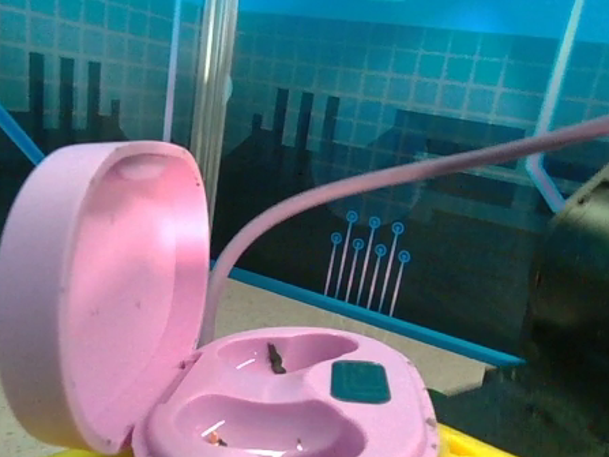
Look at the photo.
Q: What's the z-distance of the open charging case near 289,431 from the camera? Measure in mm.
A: 71 mm
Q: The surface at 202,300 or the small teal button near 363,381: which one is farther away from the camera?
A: The surface at 202,300
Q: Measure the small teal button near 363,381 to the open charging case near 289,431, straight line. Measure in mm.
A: 14 mm
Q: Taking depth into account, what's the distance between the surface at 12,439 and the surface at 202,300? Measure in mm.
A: 395 mm
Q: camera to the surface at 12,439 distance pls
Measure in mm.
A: 398 mm
